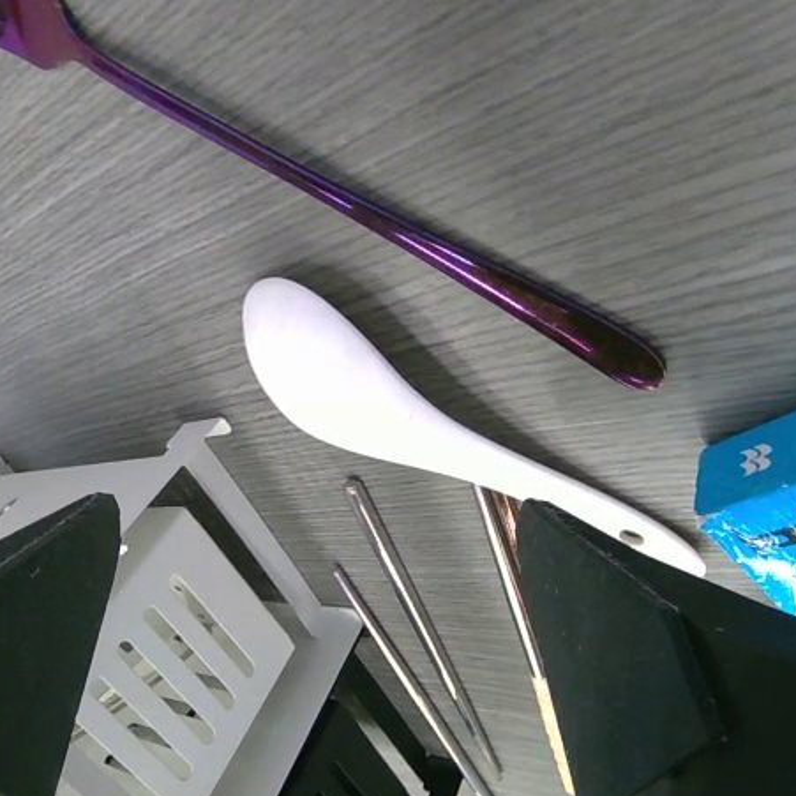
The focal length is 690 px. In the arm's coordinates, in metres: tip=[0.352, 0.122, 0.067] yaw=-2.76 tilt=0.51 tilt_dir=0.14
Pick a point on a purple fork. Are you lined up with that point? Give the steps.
Purple fork: at (36, 30)
Going straight down, the gripper lands at: (385, 410)
Gap right in the picture ≈ -0.099 m
Gap up in the picture ≈ 0.071 m
Picture right, in the arm's axes = (cos(yaw), sin(yaw)) = (cos(-2.76), sin(-2.76)) = (-0.928, -0.372)
Picture up, in the arm's axes = (-sin(yaw), cos(yaw)) = (0.372, -0.928)
Move = gap right · picture right + gap up · picture up = -0.099 · (-0.928, -0.372) + 0.071 · (0.372, -0.928) = (0.118, -0.029) m
Target = tip + move = (0.352, 0.122) + (0.118, -0.029) = (0.470, 0.093) m
Distance to move = √(0.118² + (-0.029)²) = 0.122 m
Lined up (within 0.02 m)? 0.122 ≥ 0.02, so no
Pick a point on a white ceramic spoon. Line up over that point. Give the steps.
White ceramic spoon: at (318, 369)
Going straight down, the gripper lands at: (385, 410)
Gap right in the picture ≈ -0.018 m
Gap up in the picture ≈ 0.005 m
Picture right, in the arm's axes = (cos(yaw), sin(yaw)) = (cos(-2.76), sin(-2.76)) = (-0.928, -0.372)
Picture up, in the arm's axes = (-sin(yaw), cos(yaw)) = (0.372, -0.928)
Move = gap right · picture right + gap up · picture up = -0.018 · (-0.928, -0.372) + 0.005 · (0.372, -0.928) = (0.019, 0.002) m
Target = tip + move = (0.352, 0.122) + (0.019, 0.002) = (0.371, 0.124) m
Distance to move = √(0.019² + 0.002²) = 0.019 m
Already lined up (within 0.02 m)? 0.019 < 0.02, so yes
